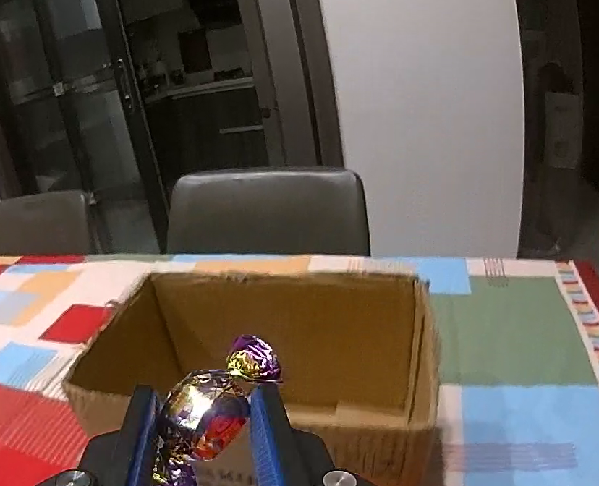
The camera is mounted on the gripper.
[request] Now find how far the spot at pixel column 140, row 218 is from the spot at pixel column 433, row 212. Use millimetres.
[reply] Roughly 1187 millimetres in a straight line.
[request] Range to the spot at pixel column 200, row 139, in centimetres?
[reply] Close to 355.0 centimetres.
